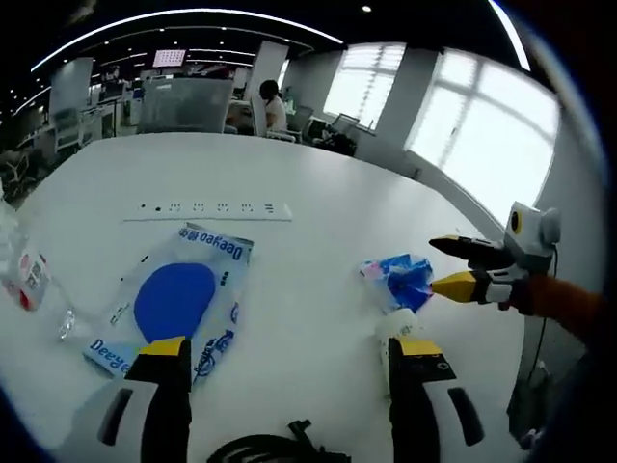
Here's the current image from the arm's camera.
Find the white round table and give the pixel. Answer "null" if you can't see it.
<290, 174>
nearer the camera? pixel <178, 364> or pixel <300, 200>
pixel <178, 364>
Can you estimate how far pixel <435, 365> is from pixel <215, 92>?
42.2 inches
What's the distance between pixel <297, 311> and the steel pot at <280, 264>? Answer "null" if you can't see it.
null
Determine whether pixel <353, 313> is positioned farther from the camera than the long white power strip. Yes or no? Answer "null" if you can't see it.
no
